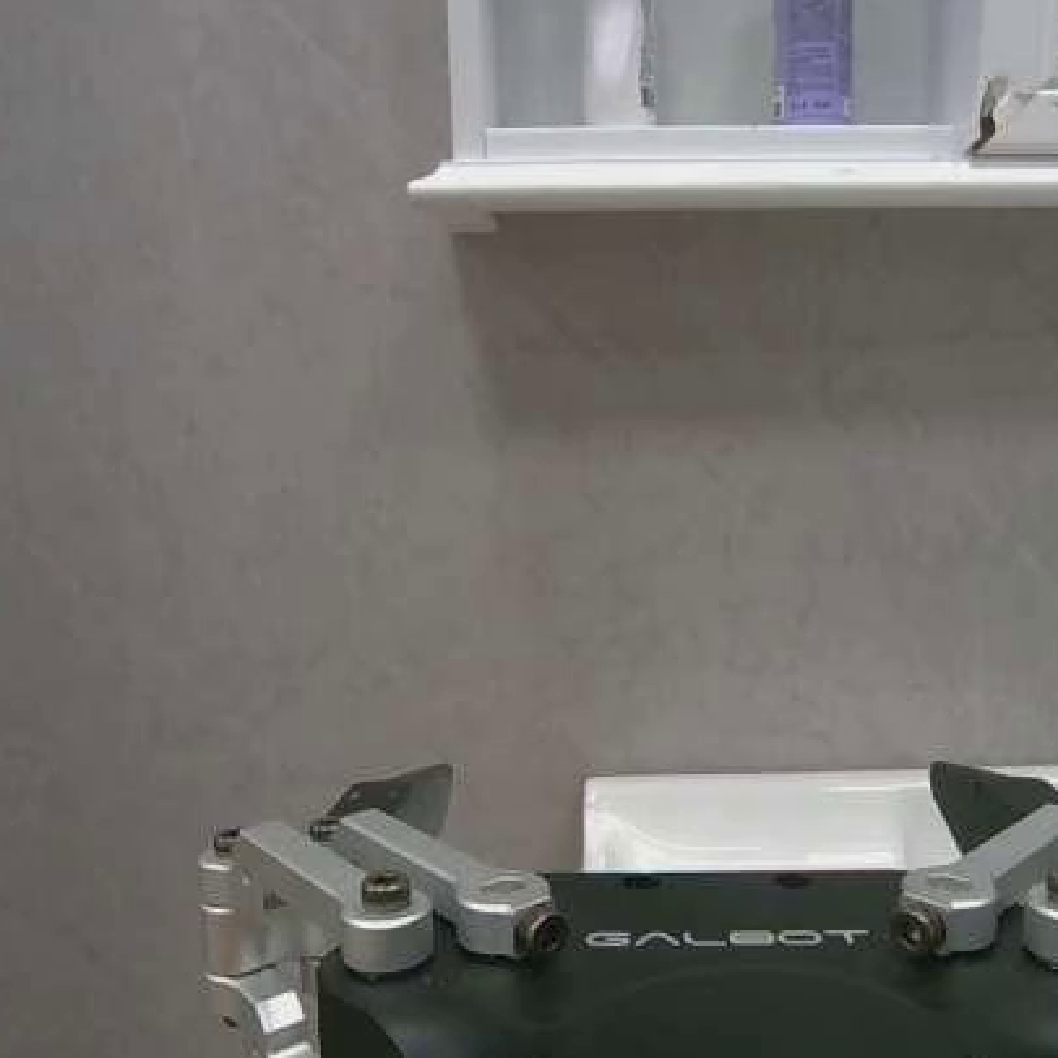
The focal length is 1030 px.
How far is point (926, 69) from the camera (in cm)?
63.2
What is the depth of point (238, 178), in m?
0.647
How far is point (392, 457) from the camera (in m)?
0.679
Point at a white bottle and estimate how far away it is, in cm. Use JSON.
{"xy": [621, 97], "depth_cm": 56.2}
